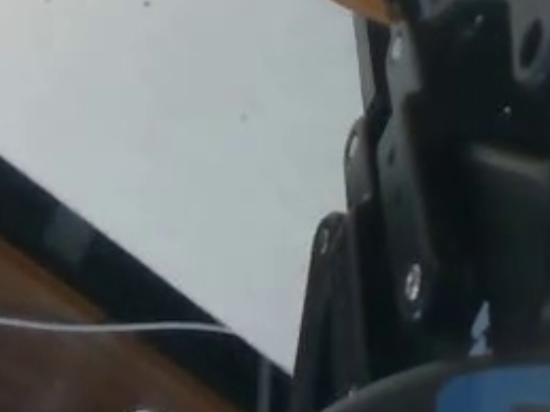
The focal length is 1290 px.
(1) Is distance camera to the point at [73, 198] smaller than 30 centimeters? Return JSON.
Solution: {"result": false}
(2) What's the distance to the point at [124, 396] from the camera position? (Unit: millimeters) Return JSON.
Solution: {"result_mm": 1003}
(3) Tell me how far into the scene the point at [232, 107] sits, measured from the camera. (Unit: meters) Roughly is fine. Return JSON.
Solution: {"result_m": 0.49}
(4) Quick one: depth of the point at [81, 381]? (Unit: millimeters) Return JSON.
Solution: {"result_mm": 1009}
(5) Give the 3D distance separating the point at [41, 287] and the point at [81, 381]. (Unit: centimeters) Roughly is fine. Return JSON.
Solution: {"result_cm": 18}
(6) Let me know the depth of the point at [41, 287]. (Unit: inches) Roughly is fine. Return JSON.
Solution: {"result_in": 34}
